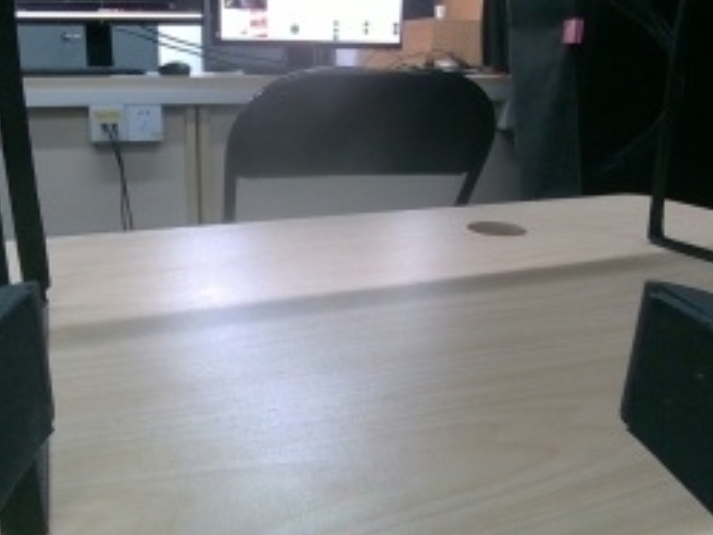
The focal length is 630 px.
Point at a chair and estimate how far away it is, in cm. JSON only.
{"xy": [360, 136], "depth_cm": 97.6}
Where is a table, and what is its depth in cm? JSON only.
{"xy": [311, 395], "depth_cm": 26.9}
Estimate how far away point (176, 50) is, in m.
1.945
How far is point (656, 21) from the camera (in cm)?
140.1
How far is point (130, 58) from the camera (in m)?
1.887
